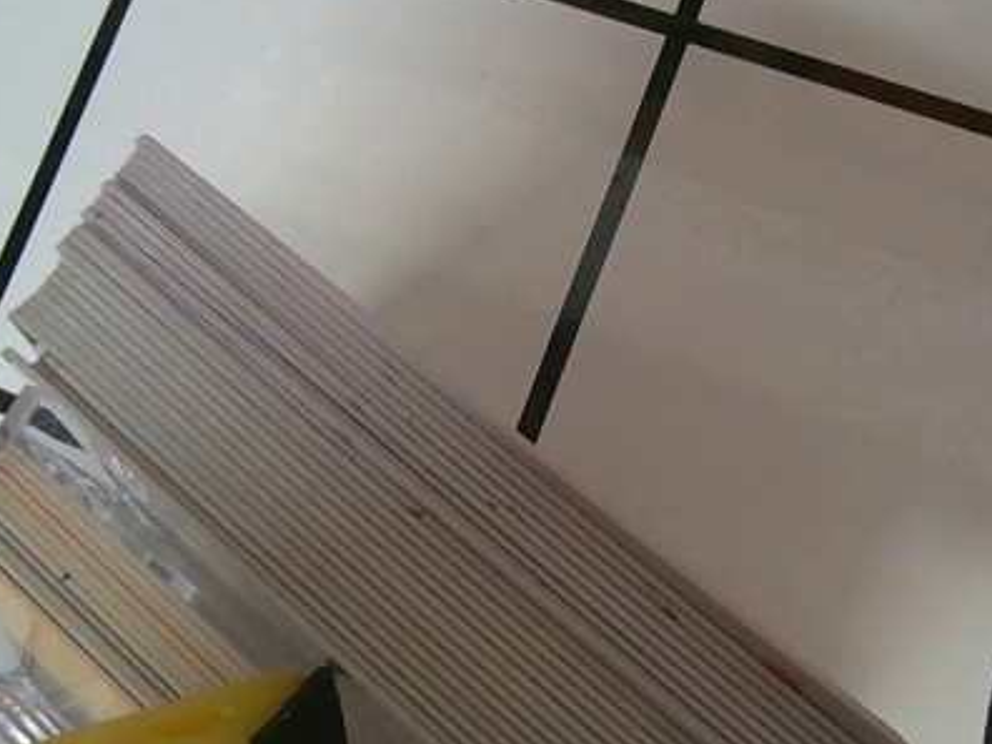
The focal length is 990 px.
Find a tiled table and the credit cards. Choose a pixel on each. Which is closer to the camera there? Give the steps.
Tiled table: pixel (943, 374), depth ≈ 15.5 cm
Credit cards: pixel (444, 574), depth ≈ 8.1 cm
Compare the depths: 8.1 < 15.5
Answer: credit cards
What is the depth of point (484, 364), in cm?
16.3
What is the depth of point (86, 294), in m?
0.088
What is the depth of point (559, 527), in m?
0.081
